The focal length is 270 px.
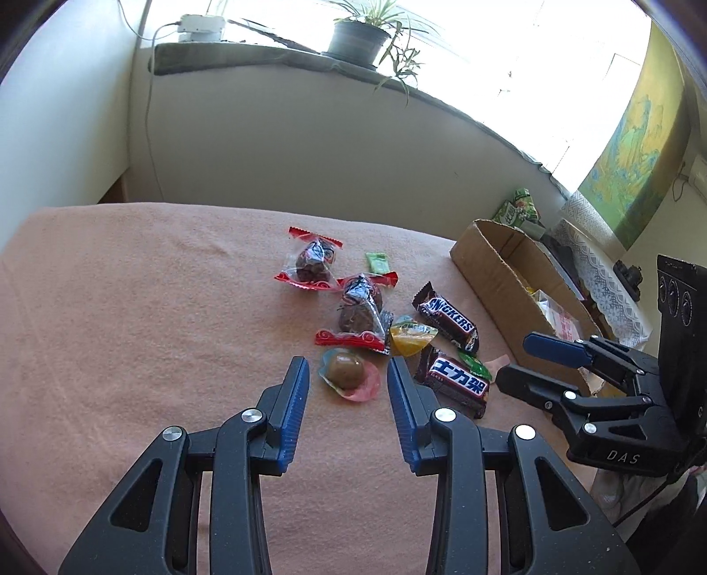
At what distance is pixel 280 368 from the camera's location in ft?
0.588

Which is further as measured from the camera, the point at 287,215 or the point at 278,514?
the point at 287,215

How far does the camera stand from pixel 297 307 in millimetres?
219

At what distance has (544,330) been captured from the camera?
221 mm

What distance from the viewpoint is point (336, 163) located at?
0.633 metres

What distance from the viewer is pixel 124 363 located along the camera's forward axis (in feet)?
0.439

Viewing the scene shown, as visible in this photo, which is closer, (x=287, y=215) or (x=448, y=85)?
(x=287, y=215)

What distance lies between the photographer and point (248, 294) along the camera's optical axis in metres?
0.210

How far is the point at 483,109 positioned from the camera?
3.999 feet

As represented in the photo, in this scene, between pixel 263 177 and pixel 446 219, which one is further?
pixel 446 219

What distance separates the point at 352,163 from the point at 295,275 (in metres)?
0.526

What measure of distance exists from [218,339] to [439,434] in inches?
6.23

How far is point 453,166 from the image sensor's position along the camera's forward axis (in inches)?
27.69

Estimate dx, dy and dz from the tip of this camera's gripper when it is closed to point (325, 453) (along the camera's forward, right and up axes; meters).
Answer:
(0.018, -0.014, -0.065)

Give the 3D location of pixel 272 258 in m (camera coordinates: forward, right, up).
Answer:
(0.245, -0.070, 0.034)

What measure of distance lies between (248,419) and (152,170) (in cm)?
71.5

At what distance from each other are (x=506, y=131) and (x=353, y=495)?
2.007 m

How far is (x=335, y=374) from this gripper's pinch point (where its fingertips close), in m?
0.054

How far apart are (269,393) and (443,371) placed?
15.0 centimetres

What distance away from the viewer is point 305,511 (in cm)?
11.8

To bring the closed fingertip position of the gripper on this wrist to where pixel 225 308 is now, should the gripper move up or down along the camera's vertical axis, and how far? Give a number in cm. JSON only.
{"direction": "up", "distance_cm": 2.4}

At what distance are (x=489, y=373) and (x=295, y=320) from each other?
189 millimetres

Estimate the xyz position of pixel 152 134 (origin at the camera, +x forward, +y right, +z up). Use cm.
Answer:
(43.1, -46.1, 37.6)

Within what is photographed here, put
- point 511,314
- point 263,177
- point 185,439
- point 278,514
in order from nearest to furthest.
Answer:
point 185,439 < point 278,514 < point 511,314 < point 263,177

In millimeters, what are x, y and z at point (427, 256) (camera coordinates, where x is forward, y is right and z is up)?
(331, 100, 47)

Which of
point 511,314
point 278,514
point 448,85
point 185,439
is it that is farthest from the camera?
point 448,85

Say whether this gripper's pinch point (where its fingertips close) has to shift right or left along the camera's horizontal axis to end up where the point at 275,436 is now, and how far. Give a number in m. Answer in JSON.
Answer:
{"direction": "left", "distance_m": 0.022}
